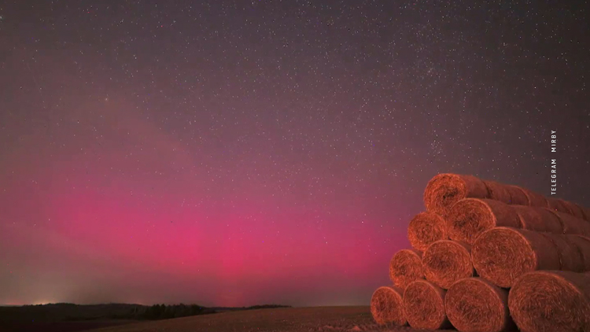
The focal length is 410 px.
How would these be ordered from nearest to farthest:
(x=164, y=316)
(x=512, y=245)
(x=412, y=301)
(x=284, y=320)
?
1. (x=512, y=245)
2. (x=412, y=301)
3. (x=284, y=320)
4. (x=164, y=316)

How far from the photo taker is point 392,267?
9.09 meters

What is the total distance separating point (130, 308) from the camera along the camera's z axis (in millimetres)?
18828

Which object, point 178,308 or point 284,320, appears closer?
point 284,320

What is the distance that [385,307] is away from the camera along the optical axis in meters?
8.70

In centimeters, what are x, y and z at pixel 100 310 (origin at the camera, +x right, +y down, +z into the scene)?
(-871, 646, 1830)

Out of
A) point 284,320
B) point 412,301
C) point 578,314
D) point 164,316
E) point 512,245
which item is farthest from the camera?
point 164,316

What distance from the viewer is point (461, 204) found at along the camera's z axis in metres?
8.09

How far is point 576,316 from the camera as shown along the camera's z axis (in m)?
5.41

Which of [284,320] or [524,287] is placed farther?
[284,320]

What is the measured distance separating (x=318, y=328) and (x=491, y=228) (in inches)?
148

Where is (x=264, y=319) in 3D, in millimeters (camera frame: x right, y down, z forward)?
(-773, 3924, 10430)

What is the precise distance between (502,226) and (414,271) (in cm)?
210

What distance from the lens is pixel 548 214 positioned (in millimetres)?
8734

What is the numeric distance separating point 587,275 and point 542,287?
84 cm

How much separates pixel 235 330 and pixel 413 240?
427cm

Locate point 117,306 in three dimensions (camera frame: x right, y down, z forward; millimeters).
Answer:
(-8476, 6709, 19531)

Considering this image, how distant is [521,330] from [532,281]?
80cm

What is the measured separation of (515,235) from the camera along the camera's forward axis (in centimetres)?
687

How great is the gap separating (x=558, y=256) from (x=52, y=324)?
1445cm

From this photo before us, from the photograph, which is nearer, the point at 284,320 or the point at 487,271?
the point at 487,271

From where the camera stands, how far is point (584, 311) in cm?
530

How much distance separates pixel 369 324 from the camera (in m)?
8.59
